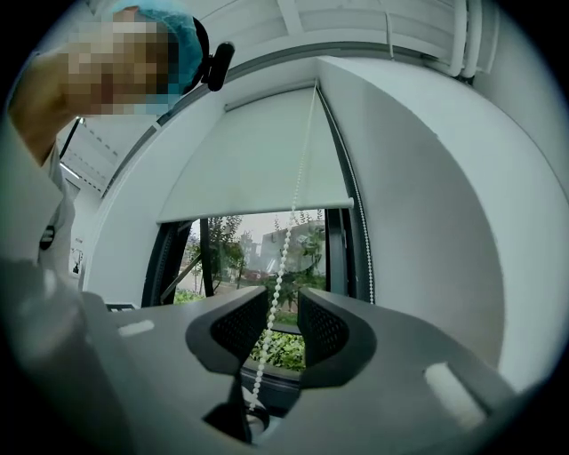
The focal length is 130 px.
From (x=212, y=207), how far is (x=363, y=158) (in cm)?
42.1

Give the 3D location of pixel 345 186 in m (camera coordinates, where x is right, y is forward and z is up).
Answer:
(0.139, 0.295, 0.090)

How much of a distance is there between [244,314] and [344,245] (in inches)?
11.02

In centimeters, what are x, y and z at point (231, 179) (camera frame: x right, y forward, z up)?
(-17.8, 41.1, 14.9)

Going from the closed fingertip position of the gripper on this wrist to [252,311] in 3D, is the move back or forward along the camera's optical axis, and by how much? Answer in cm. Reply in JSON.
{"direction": "back", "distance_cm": 2.4}

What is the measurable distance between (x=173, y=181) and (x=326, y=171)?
2.310ft

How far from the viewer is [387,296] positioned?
161 mm

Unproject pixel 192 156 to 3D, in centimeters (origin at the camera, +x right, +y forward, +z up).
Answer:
(-51.5, 60.9, 37.3)

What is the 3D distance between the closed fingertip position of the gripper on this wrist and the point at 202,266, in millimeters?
737

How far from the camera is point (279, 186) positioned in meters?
0.342

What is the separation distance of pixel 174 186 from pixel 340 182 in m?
0.717

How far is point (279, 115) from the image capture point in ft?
1.777

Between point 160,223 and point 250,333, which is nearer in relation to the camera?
point 250,333

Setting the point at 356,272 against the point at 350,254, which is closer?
the point at 356,272

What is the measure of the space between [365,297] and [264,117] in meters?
0.808

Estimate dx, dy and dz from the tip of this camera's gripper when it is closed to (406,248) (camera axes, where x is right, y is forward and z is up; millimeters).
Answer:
(143, 14, 26)

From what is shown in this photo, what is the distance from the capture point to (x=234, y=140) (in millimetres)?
535

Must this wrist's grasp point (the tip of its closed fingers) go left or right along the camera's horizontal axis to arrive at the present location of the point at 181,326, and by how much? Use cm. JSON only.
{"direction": "left", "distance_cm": 4.0}

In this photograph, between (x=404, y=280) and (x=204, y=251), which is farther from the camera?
(x=204, y=251)

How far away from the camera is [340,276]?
0.273m

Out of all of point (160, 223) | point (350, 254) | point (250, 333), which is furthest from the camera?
point (160, 223)

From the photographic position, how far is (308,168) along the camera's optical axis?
345 mm

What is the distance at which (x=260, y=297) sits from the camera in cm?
9.2

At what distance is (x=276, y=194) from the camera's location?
0.333 metres

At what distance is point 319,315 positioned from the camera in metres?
0.076

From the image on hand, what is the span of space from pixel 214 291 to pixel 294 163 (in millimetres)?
751

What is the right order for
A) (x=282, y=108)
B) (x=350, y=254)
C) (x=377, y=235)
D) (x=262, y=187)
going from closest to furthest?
(x=377, y=235), (x=350, y=254), (x=262, y=187), (x=282, y=108)
